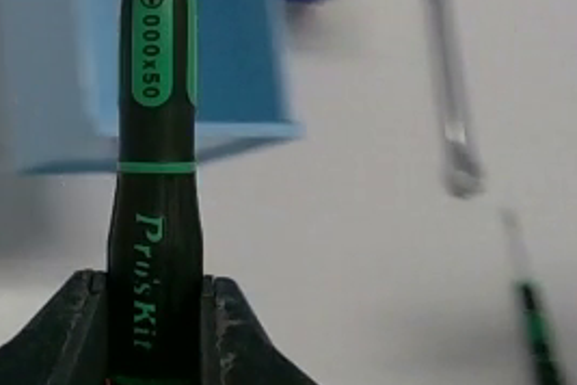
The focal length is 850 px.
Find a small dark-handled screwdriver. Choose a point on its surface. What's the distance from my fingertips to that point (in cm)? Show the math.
Where the fingertips would meet: at (156, 292), depth ≈ 14.9 cm
Small dark-handled screwdriver: at (156, 232), depth ≈ 13.4 cm
Forward = object depth - fingertip depth = 13.4 - 14.9 = -1.5 cm
Right of the fingertips ≈ 0.1 cm
Down from the fingertips ≈ -1.1 cm
Straight-line distance = √(forward² + right² + down²) = √((-1.5)² + 0.1² + (-1.1)²) = 1.9 cm
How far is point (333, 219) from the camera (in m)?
0.48
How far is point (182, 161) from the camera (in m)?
0.14
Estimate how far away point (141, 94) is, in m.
0.14
